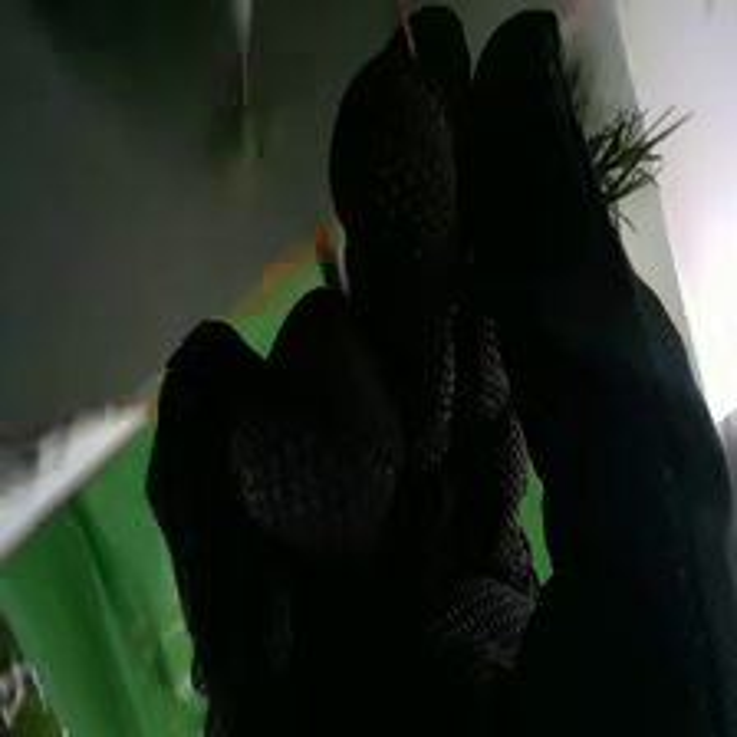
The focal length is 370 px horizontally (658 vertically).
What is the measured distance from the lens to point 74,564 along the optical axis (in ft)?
3.798

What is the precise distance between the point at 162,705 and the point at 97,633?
24.3 cm

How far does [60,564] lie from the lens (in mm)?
1141

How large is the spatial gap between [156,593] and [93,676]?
0.216 m

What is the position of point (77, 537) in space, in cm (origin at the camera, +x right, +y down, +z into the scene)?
(-93.3, 30.7, 116.6)

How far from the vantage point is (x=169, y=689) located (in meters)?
1.219

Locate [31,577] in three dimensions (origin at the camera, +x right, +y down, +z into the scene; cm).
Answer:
(-101.5, 35.5, 109.9)

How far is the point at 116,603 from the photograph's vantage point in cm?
119.1

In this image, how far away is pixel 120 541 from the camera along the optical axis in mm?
1192

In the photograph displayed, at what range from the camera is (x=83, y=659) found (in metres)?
1.147

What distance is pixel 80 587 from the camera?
116.1cm

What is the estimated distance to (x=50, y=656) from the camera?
1106mm

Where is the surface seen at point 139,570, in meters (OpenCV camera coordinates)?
(-0.757, 0.377, 1.203)

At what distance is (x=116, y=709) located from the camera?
1.174 metres
